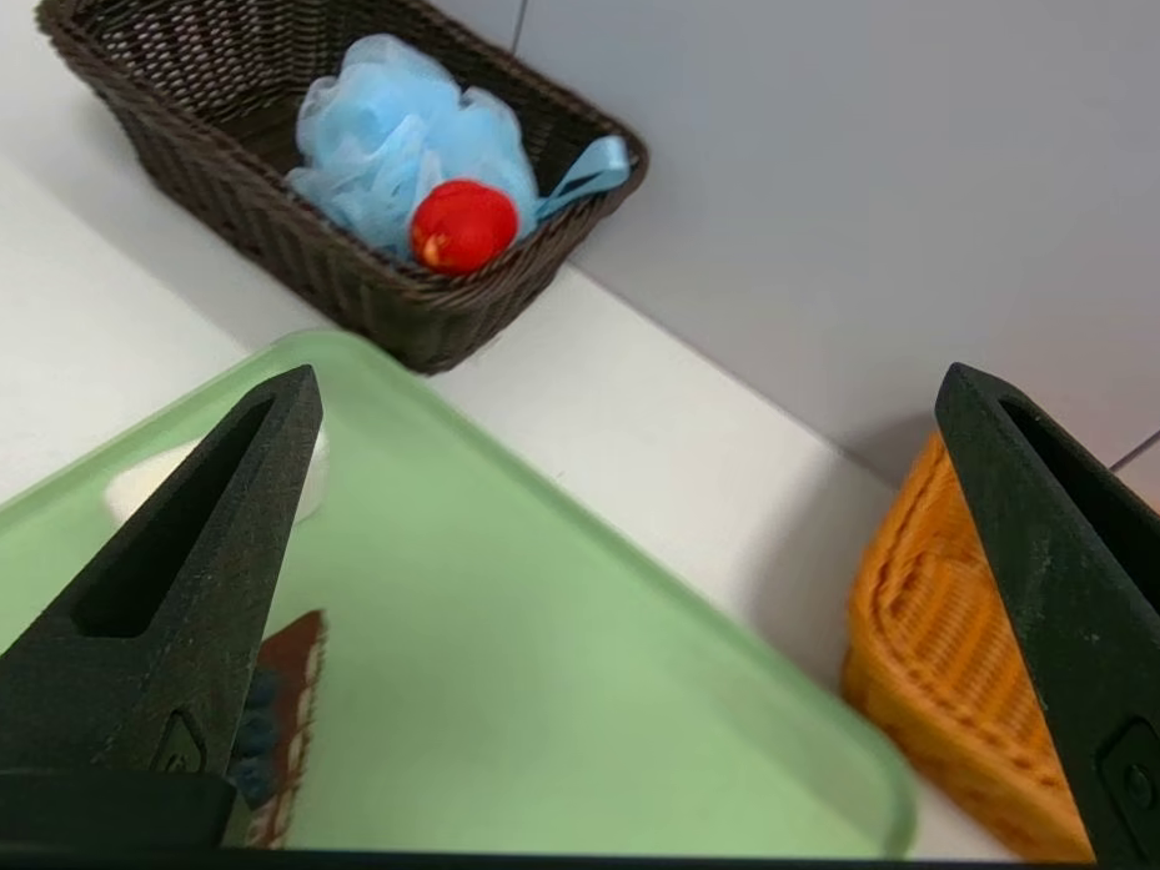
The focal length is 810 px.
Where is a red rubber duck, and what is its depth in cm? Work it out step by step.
Location: (463, 222)
Endpoints: (423, 265), (498, 190)
Size in pixels = √((498 - 423)² + (265 - 190)²) = 106 px
Physical size ≈ 5.0 cm
Distance from the camera = focal length × physical size / size in pixels = 810 × 5.0 / 106 = 38.2 cm
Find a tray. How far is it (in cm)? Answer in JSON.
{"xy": [563, 715], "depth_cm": 34.8}
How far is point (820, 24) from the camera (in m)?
0.374
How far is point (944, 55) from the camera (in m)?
0.351
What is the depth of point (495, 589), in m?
0.379
